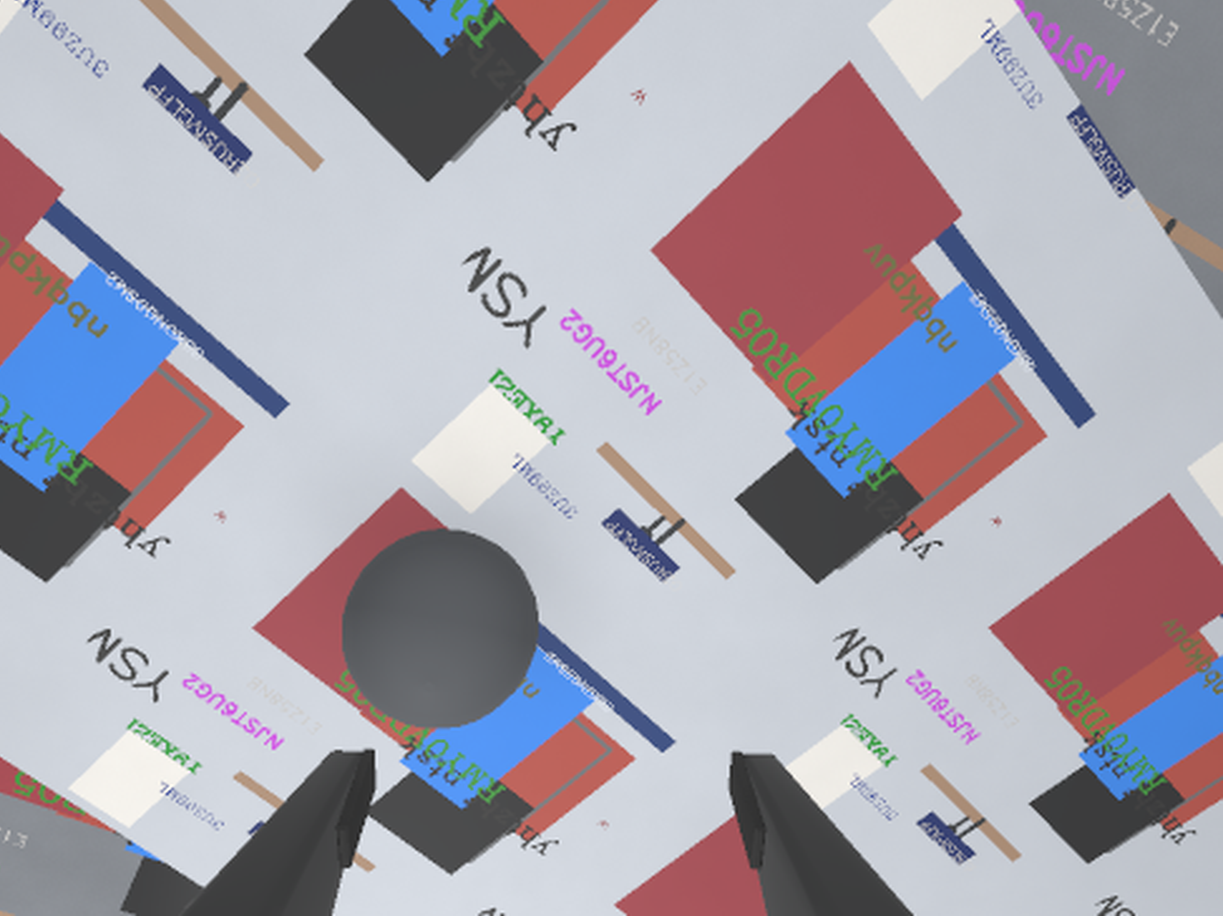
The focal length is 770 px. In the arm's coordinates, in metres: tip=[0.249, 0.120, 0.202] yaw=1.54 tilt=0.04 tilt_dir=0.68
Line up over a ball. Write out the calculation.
Ball: pixel (439, 627)
Where the gripper would land: (548, 501)
Gap right in the image ~ -0.029 m
Gap up in the image ~ -0.012 m
Image right, in the arm's axes = (cos(yaw), sin(yaw)) = (cos(1.54), sin(1.54)) = (0.031, 1.000)
Image up, in the arm's axes = (-sin(yaw), cos(yaw)) = (-1.000, 0.031)
Move = gap right * image right + gap up * image up = -0.029 * (0.031, 1.000) + (-0.012) * (-1.000, 0.031) = (0.011, -0.029) m
Goal = tip + move = (0.249, 0.120) + (0.011, -0.029) = (0.260, 0.091) m
Length of the move = sqrt(0.011**2 + (-0.029)**2) = 0.031 m
Lined up before moving (within 0.02 m)? 0.031 >= 0.02, so no
